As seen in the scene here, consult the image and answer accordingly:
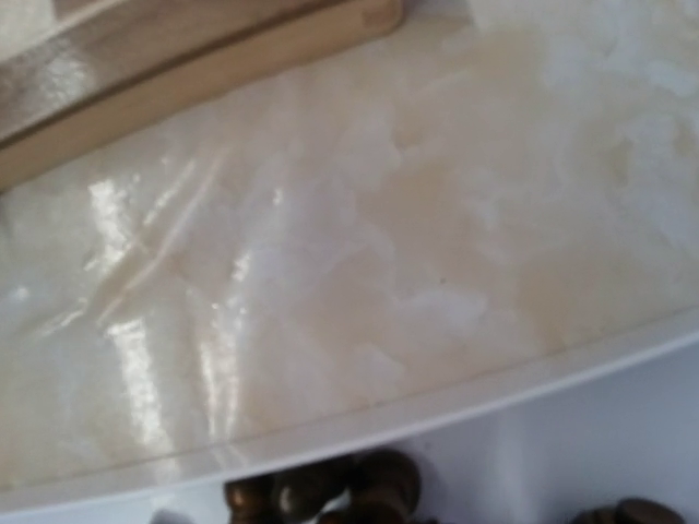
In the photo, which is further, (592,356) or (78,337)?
(78,337)

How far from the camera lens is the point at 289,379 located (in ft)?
0.444

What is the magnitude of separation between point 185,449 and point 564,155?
0.121 m

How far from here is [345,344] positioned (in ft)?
0.439

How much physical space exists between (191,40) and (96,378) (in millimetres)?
92

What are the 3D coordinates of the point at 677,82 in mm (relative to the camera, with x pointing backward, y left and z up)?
(-126, -85, 46)

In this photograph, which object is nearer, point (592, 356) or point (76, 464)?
point (592, 356)

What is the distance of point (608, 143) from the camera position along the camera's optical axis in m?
0.128

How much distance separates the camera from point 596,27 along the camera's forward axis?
13.0cm

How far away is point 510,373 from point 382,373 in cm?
3.0

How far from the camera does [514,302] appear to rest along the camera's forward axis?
0.128 meters

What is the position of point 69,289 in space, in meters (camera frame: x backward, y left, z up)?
(-0.148, 0.078, -0.008)

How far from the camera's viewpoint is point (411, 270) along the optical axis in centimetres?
13.3

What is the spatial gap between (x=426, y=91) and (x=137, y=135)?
0.261ft

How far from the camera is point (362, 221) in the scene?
0.445ft

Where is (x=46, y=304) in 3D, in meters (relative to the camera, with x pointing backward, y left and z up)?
(-0.149, 0.086, -0.012)

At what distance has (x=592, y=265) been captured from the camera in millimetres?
126

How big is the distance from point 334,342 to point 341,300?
0.033ft

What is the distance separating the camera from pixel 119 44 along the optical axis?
0.124 meters

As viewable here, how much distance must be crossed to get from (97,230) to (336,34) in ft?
0.274
